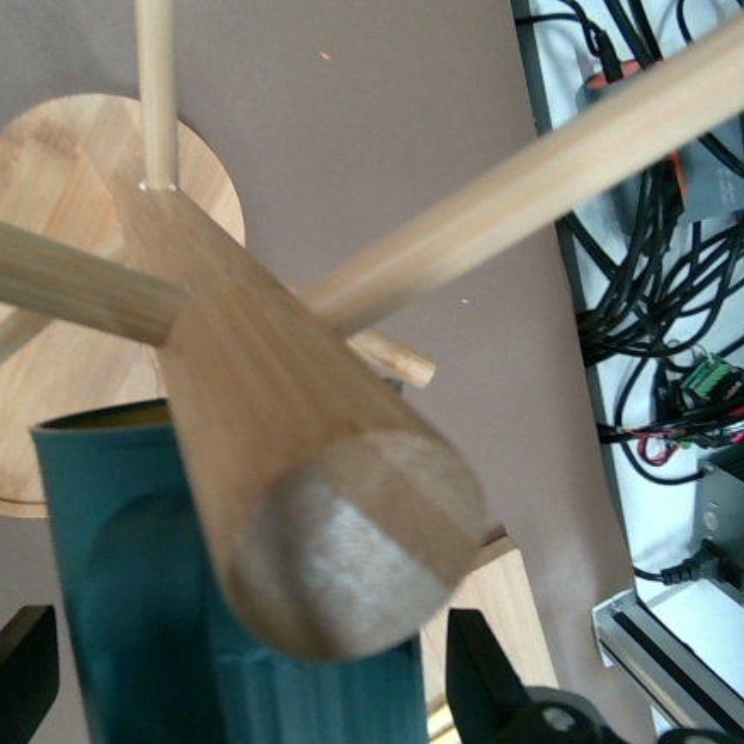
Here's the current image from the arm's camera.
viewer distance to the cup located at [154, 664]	4 inches
